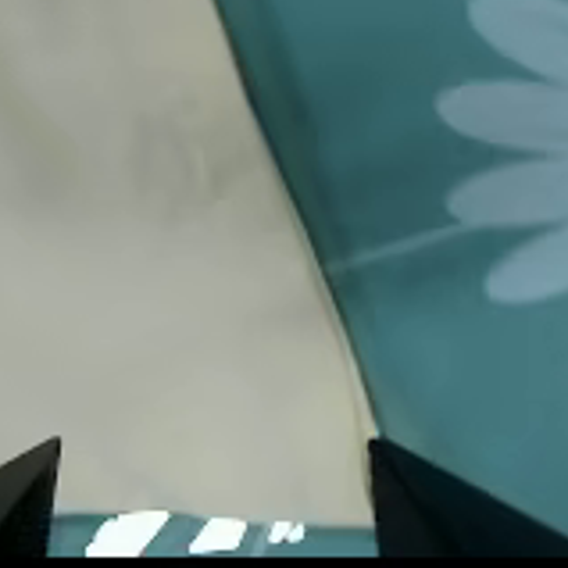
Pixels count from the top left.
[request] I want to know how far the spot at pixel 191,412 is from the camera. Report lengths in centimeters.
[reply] Approx. 24.2 cm.
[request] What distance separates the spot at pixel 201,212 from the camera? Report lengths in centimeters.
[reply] Approx. 21.4 cm.
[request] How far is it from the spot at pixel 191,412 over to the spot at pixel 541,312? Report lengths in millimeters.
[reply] Approx. 104 mm.
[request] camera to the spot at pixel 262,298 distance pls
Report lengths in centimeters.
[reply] Approx. 21.7 cm.
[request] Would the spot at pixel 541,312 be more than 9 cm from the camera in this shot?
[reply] Yep.
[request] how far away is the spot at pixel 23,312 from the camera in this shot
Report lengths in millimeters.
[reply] Approx. 252 mm.
